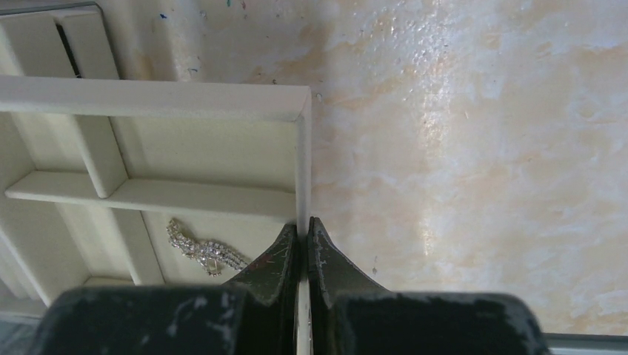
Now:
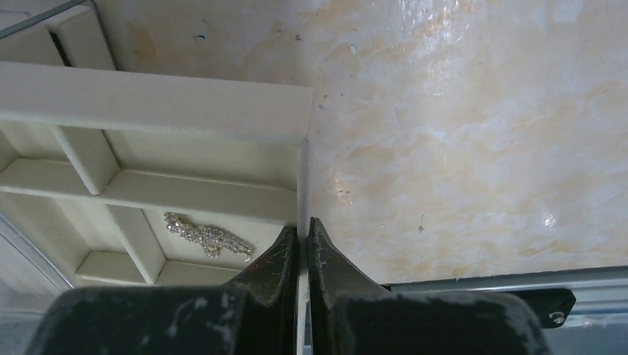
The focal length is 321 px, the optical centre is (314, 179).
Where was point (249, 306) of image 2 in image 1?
on the gripper
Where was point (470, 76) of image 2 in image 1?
[416, 132]
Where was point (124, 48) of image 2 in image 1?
[128, 70]
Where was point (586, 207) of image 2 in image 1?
[524, 267]
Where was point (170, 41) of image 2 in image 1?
[168, 70]
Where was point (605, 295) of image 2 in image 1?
out of view
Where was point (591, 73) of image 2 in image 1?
[515, 143]
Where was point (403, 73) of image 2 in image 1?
[360, 122]
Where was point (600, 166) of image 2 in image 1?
[532, 228]
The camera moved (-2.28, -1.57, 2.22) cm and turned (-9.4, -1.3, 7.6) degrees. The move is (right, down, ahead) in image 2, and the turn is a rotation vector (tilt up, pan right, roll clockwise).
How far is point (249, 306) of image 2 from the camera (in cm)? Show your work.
In image 1: it moves with the camera, so can't triangulate
Depth by eye: about 3.7 cm
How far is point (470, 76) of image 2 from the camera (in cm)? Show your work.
In image 1: (416, 132)
Lens distortion: small
With the camera's turn undone = (416, 132) rotated by (9.4, 1.3, -7.6) degrees = (418, 61)
Disparity in x = 418 - 470 = -52 px
Pixels from centre = 418 - 314 = 104 px
Depth = (focal length * move right - pixels from centre * move ahead) / disparity = (321 * (-2.28) - 104 * 2.22) / (-52) = (-731.88 - 230.88) / (-52) = -962.76 / (-52) = 18.5 cm
